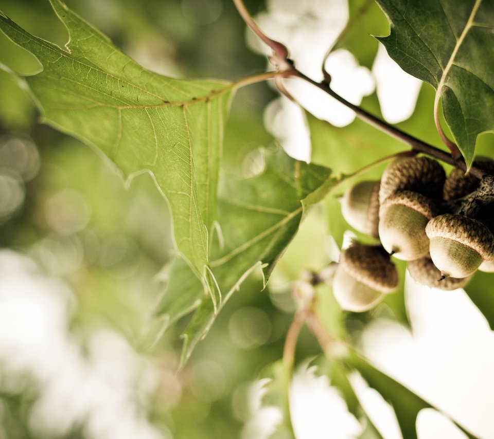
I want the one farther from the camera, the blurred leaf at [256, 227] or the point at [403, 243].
the blurred leaf at [256, 227]
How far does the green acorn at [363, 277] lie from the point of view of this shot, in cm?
19.2 cm
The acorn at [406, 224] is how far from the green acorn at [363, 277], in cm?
2.7 cm
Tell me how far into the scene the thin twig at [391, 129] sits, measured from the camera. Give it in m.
0.183 m
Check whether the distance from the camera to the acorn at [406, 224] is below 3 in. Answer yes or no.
no
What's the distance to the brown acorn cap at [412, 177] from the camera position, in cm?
18.0 cm
